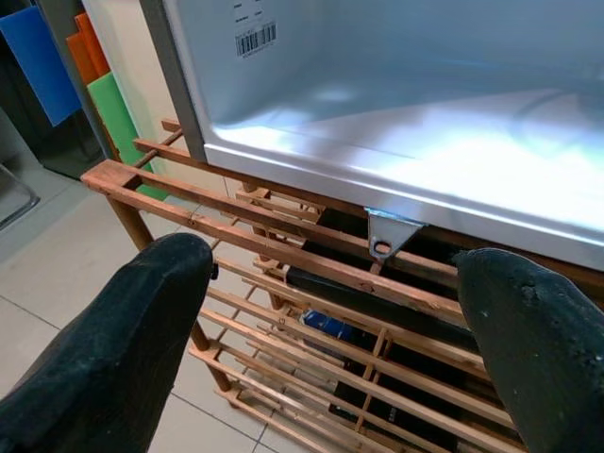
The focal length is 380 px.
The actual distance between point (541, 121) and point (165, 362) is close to 13in.
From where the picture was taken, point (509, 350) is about 3in away.
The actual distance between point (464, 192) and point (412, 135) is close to 3in.
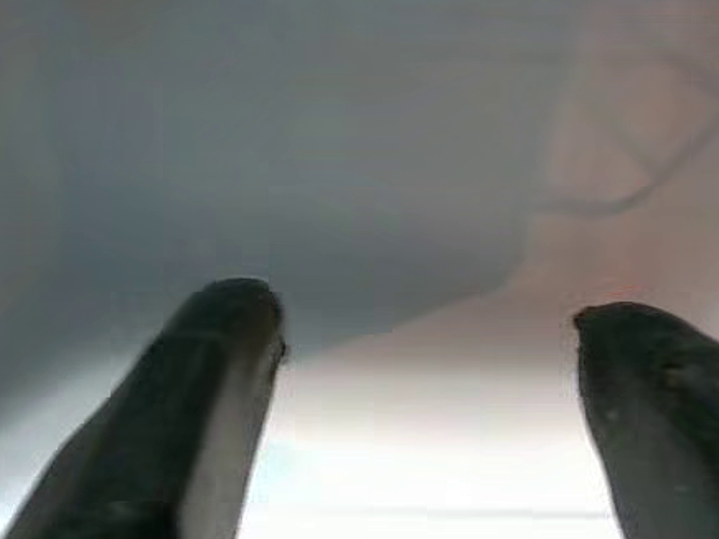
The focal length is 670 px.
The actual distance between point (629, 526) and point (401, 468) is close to 8in.
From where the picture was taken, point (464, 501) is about 10in away.
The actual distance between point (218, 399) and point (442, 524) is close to 8in.
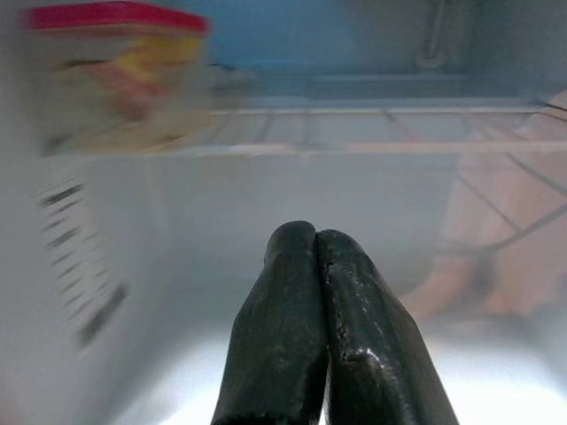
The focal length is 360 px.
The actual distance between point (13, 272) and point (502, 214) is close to 14in.
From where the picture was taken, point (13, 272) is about 6in away.
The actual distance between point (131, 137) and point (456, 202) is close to 11in.
